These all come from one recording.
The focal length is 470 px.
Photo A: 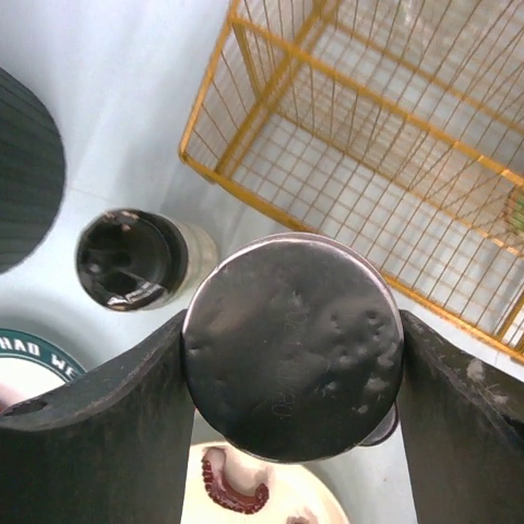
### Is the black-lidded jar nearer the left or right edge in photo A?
left

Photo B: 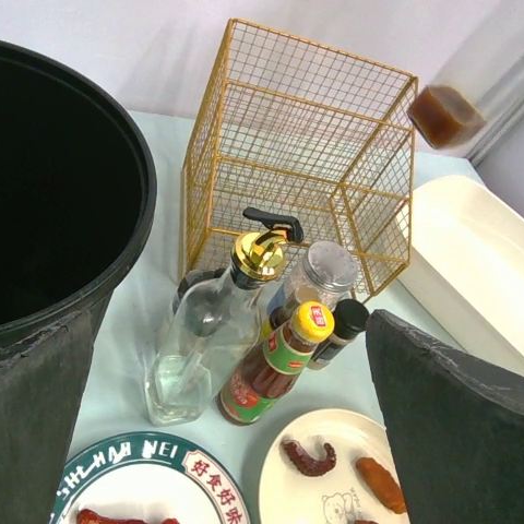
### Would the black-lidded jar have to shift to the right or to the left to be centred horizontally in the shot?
left

